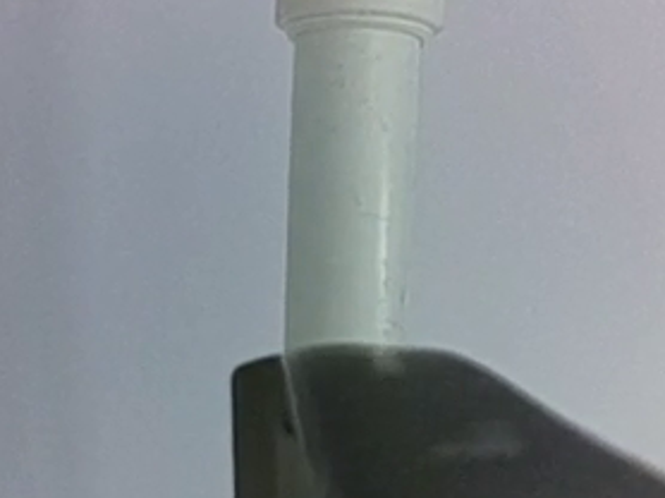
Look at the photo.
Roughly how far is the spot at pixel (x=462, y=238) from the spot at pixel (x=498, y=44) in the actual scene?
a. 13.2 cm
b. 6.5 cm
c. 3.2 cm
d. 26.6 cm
a
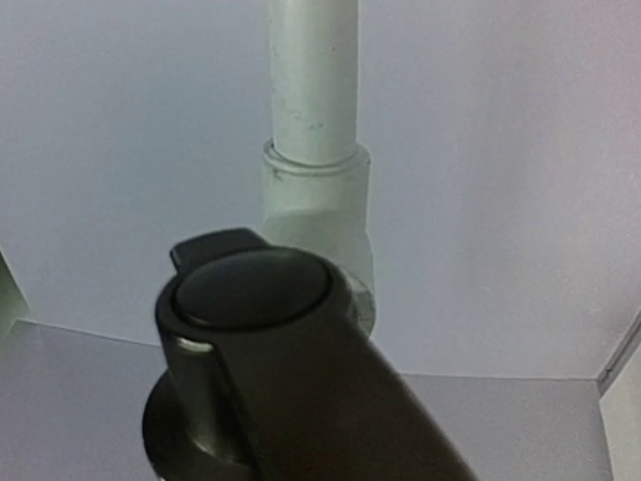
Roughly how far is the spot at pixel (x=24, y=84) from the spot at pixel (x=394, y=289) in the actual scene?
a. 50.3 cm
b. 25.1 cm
a
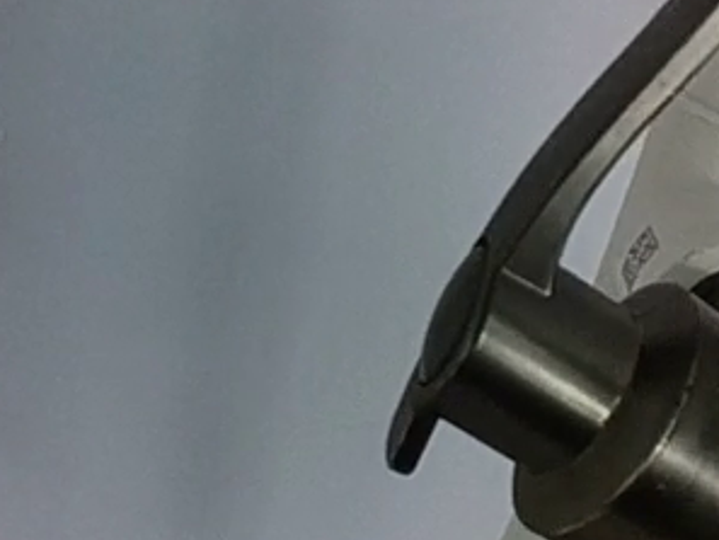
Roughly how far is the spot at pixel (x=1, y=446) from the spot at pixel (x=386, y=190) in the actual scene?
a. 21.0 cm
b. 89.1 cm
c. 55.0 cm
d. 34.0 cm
d
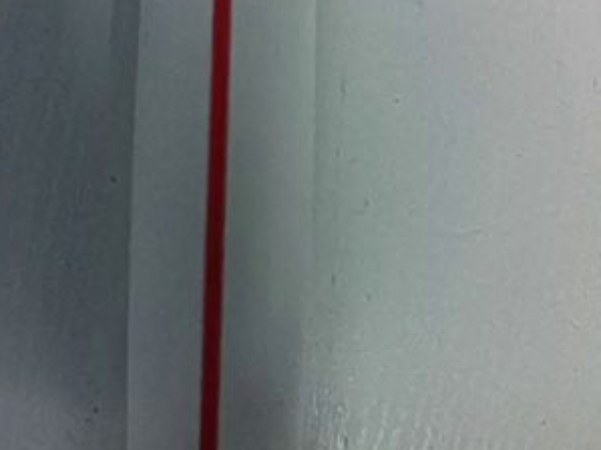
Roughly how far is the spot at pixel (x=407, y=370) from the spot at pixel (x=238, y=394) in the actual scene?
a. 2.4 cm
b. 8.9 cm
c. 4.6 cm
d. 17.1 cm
c
